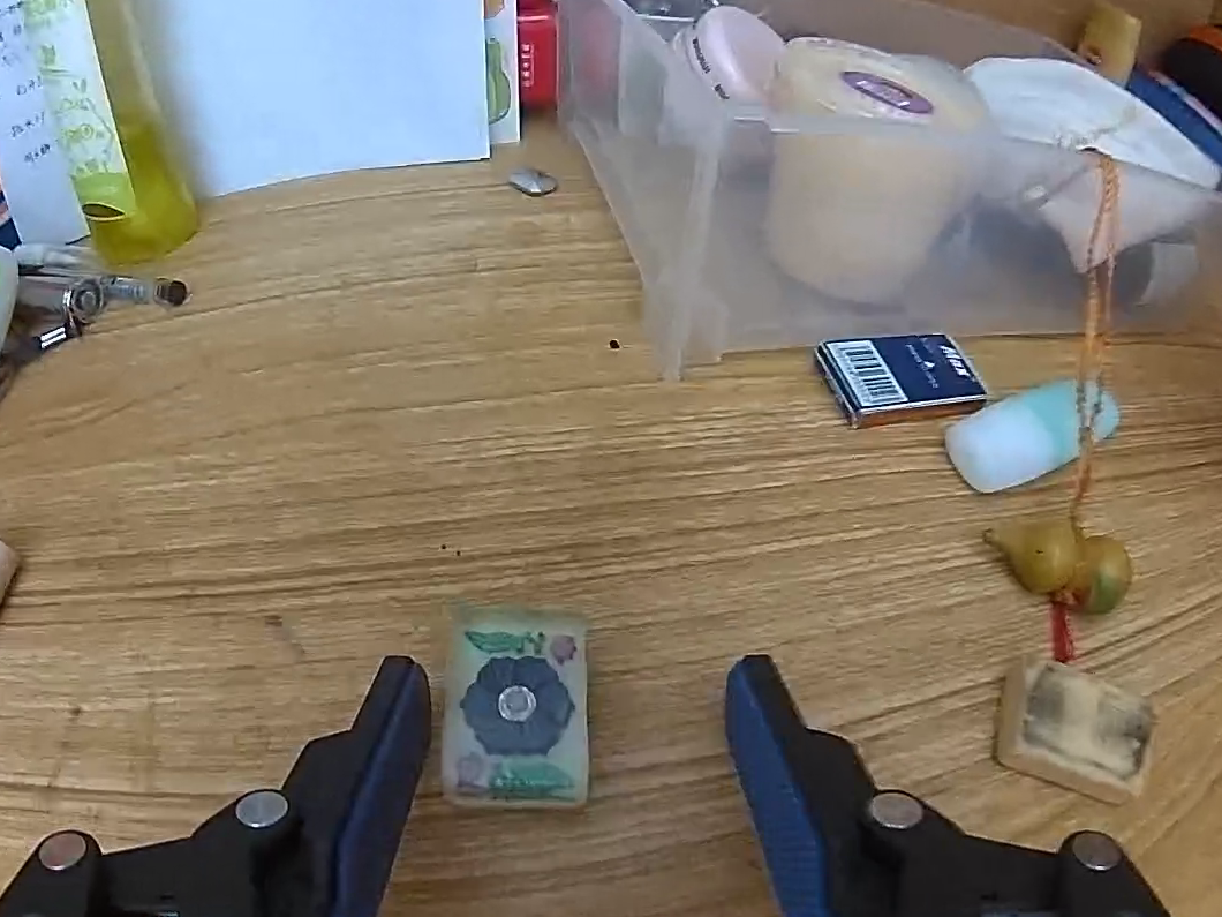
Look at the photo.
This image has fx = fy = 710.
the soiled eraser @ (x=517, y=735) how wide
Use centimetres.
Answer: ~2.5 cm
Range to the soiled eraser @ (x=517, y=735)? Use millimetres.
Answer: ~117 mm
